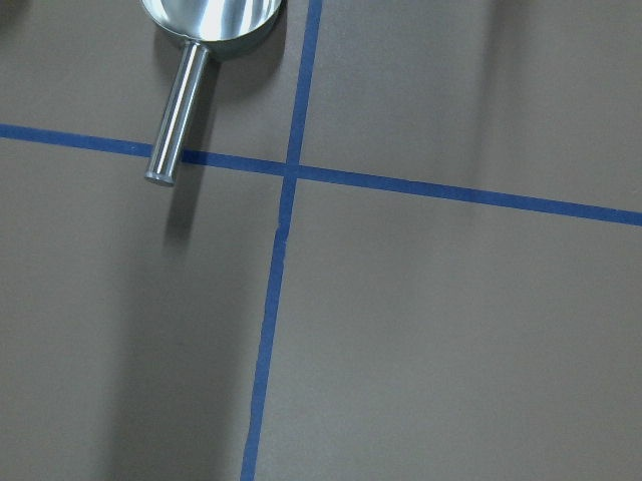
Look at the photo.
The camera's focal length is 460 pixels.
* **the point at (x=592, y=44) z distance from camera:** 35.6 centimetres
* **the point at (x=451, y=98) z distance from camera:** 35.2 centimetres
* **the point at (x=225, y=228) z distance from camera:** 34.5 centimetres
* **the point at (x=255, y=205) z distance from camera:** 34.6 centimetres
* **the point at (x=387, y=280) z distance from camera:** 34.6 centimetres
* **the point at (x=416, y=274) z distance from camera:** 34.7 centimetres
